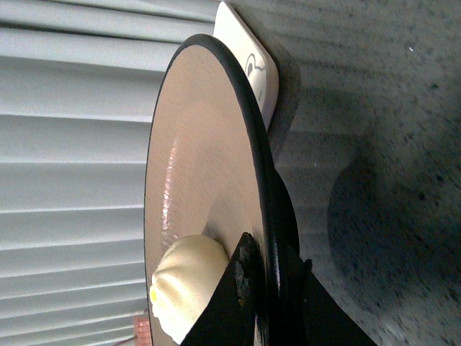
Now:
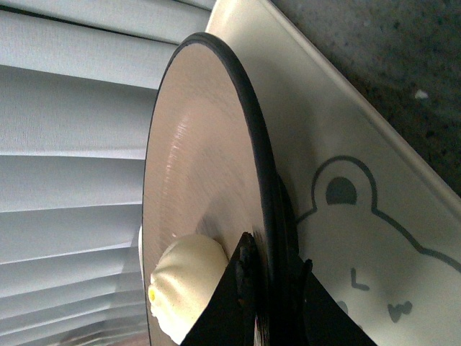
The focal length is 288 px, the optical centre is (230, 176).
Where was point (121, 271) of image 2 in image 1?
hidden
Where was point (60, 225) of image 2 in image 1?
[144, 183]
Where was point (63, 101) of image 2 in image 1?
[147, 85]
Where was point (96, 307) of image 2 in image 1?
hidden
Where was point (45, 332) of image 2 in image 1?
[133, 295]
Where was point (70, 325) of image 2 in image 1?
hidden
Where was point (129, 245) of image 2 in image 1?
hidden
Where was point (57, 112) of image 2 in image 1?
[144, 91]
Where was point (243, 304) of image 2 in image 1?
on the gripper
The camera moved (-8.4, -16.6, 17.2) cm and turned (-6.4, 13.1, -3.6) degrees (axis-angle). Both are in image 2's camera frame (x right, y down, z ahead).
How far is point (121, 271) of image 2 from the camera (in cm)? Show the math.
Same point in image 1: hidden, so can't triangulate
Depth ≈ 68.7 cm
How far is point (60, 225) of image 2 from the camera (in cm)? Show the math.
Same point in image 1: (144, 183)
Lens distortion: small
With the camera's turn undone = (144, 183) rotated by (6.4, -13.1, 3.6) degrees = (66, 141)
Shift in y = 141 − 225 = -84 px
Pixels from centre = 141 − 176 = -35 px
Depth = (focal length × move down − pixels from centre × move ahead) / shift = (288 × (-16.6) − (-35) × 17.2) / (-84) = (-4780.8 − (-602)) / (-84) = -4178.8 / (-84) = 49.7 cm
